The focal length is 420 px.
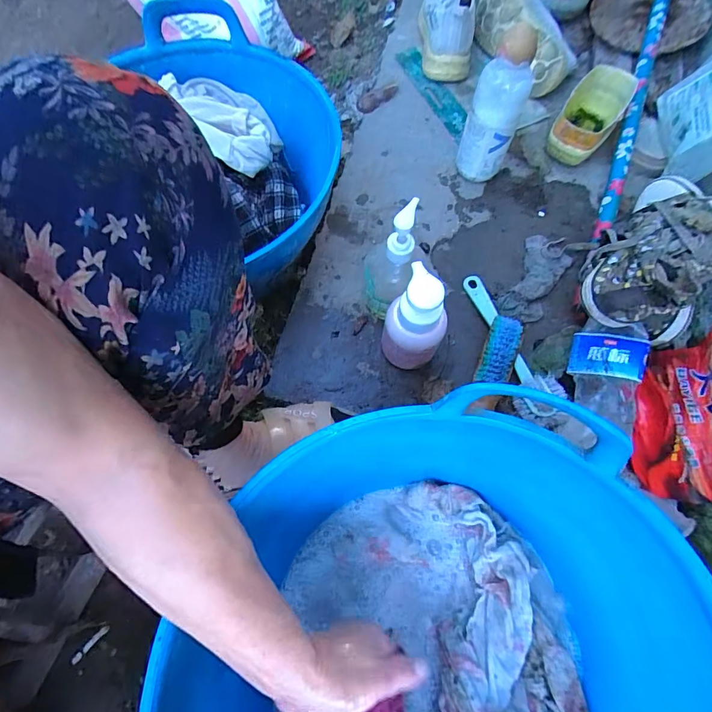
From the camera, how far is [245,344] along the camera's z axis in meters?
0.343

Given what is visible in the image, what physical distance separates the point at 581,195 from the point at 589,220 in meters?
0.050

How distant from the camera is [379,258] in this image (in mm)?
487

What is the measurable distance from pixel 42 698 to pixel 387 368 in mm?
526

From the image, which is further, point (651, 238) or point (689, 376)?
point (689, 376)

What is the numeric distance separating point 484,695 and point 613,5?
3.277 ft

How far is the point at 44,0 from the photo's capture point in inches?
35.62

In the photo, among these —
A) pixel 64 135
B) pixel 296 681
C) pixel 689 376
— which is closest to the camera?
pixel 64 135

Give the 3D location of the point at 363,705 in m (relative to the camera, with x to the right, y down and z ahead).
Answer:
(0.005, 0.238, 0.289)

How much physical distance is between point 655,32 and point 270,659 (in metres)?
0.974

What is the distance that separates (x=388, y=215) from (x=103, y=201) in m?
0.482

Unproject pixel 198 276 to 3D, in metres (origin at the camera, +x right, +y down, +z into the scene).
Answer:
(-0.090, -0.045, 0.242)

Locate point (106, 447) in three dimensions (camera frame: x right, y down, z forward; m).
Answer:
(-0.124, 0.045, 0.210)

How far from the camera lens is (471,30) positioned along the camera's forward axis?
26.61 inches

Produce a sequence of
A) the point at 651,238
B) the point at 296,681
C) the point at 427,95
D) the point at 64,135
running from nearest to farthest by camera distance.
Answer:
the point at 64,135 → the point at 296,681 → the point at 651,238 → the point at 427,95

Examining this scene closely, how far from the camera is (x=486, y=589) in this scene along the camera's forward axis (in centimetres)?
39.8

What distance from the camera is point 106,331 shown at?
8.86 inches

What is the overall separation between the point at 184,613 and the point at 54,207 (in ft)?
0.750

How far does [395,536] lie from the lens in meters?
0.432

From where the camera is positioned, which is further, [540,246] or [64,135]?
[540,246]

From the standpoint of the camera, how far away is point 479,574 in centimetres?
40.5

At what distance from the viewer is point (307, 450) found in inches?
12.89

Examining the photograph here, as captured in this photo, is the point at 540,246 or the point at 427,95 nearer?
the point at 540,246
